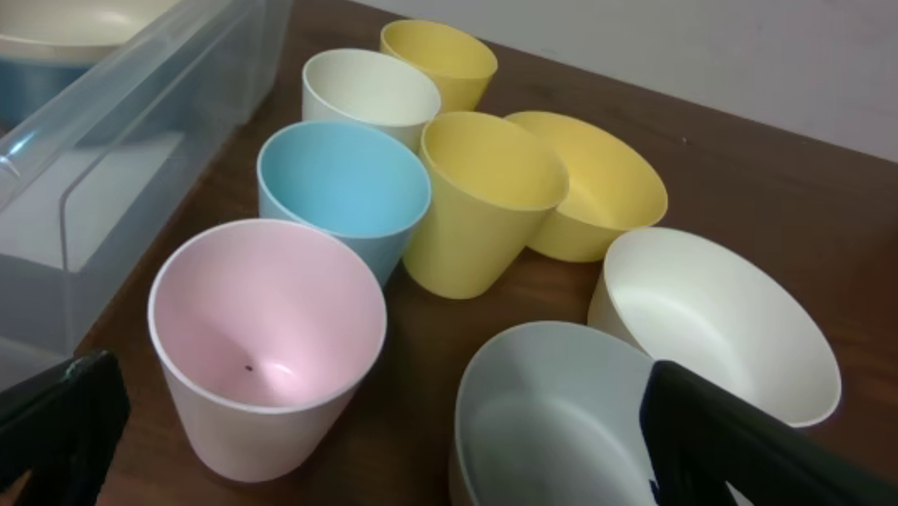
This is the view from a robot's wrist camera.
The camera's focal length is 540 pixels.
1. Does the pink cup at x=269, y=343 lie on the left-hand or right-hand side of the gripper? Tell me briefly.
My answer: left.
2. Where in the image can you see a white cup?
x=368, y=94
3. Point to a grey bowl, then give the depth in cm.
x=565, y=404, 26.2 cm
